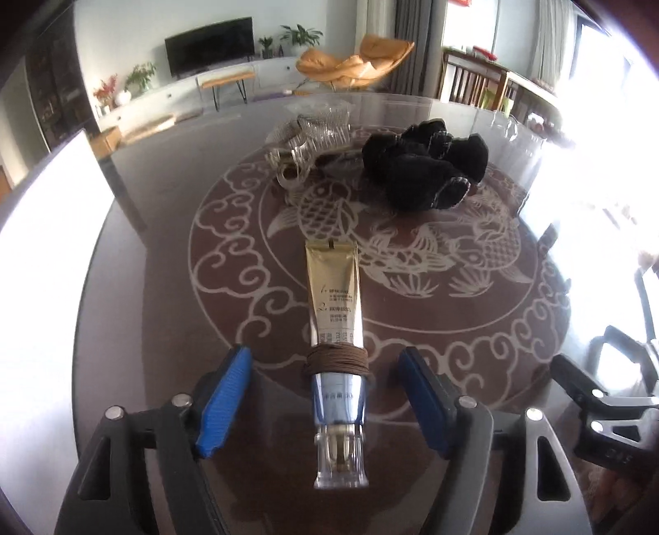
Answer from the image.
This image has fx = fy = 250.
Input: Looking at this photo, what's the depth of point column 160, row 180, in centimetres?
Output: 23.8 centimetres
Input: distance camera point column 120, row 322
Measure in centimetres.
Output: 14.0 centimetres
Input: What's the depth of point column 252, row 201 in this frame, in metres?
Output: 0.204 metres
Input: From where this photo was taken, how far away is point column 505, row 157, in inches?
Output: 11.9 inches
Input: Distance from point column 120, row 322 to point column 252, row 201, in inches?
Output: 5.7 inches
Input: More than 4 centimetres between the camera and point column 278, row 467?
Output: Yes
